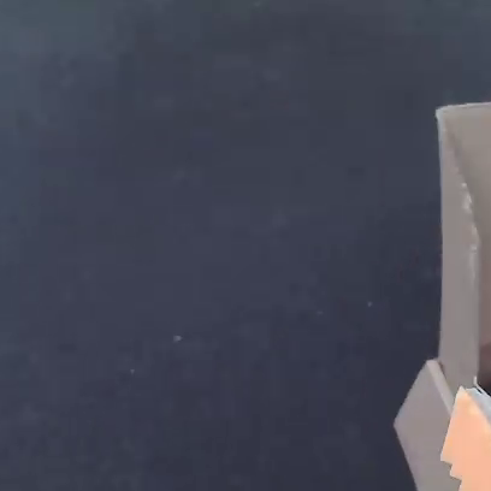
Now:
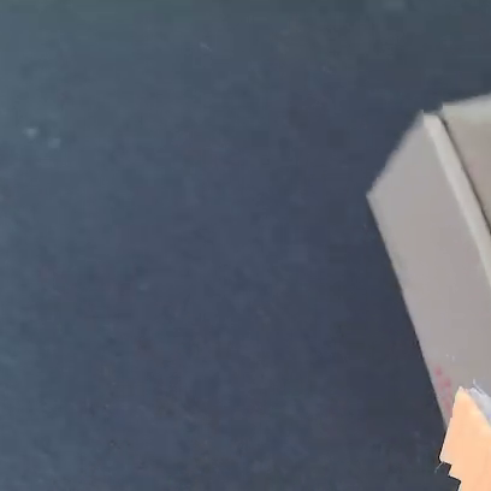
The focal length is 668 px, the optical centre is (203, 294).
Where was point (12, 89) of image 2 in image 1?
[159, 303]
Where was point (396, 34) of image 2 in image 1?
[428, 286]
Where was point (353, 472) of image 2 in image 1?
out of view
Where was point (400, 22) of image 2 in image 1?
[431, 277]
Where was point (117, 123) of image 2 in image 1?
[233, 337]
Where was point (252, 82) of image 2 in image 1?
[326, 318]
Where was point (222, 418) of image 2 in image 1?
out of view
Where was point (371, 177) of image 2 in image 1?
[402, 385]
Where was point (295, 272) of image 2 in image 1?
[346, 445]
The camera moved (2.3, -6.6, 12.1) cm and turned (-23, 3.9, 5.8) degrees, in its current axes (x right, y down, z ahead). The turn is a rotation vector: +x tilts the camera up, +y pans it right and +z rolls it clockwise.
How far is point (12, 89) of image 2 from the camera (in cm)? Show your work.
Same point in image 1: (159, 303)
Lens distortion: too large to triangulate
Estimated depth: about 28.5 cm
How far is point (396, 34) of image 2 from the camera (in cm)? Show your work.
Same point in image 1: (428, 286)
Lens distortion: too large to triangulate
Estimated depth: about 28.9 cm
